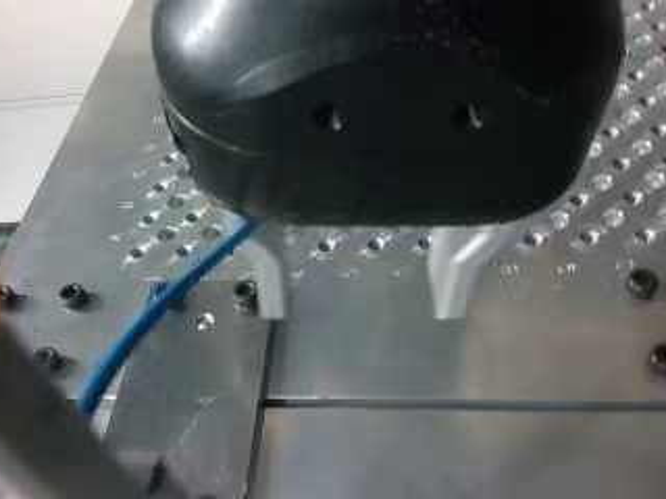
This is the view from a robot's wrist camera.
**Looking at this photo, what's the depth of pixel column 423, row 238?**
25.4 cm.

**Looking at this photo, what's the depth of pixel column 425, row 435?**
20.0 cm.

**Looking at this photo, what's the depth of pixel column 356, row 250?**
25.3 cm.

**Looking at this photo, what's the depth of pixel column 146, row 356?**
22.6 cm.

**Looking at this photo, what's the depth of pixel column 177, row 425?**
20.7 cm.

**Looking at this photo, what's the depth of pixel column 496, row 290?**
23.4 cm.

